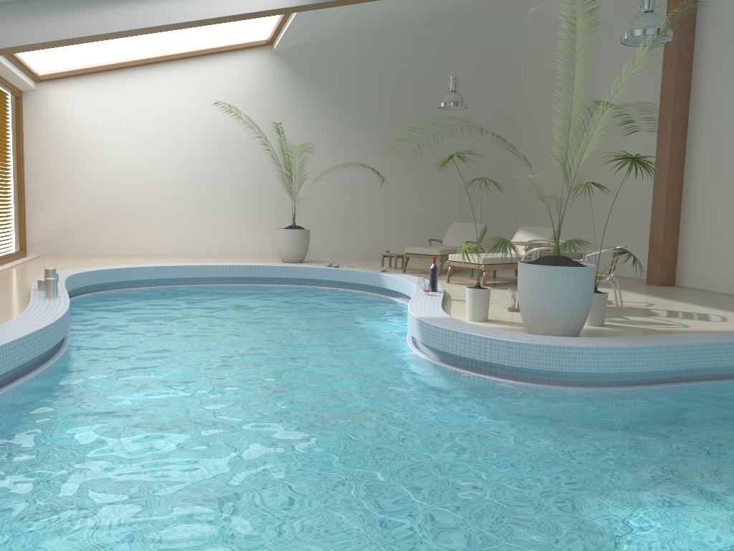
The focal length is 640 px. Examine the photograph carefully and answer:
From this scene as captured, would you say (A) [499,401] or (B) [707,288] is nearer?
(A) [499,401]

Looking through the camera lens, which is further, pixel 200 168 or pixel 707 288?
pixel 200 168

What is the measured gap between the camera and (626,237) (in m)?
11.1

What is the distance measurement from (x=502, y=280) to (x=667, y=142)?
327 cm

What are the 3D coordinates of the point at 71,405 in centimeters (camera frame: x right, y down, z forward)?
(-193, 85, 414)

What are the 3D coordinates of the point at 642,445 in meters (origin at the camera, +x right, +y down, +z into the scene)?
(1.61, 1.00, 3.72)

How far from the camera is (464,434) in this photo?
382cm

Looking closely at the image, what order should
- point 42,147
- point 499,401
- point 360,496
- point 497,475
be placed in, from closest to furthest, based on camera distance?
point 360,496 < point 497,475 < point 499,401 < point 42,147

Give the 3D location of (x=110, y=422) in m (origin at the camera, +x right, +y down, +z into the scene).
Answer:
(-1.55, 0.89, 3.84)

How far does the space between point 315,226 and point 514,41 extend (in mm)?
6107

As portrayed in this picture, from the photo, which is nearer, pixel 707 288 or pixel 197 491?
pixel 197 491

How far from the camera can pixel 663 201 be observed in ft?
32.3

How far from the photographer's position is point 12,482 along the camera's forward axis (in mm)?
2998

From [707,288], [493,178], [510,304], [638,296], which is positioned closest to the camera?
[510,304]

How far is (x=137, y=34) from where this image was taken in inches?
301

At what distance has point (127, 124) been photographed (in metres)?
12.1

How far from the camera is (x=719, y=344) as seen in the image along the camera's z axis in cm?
517

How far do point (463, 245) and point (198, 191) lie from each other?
766 centimetres

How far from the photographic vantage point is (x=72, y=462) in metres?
3.25

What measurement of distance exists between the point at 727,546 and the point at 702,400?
2.31 m

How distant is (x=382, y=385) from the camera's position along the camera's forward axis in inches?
190

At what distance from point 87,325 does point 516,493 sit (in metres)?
5.33

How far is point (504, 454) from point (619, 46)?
9967mm
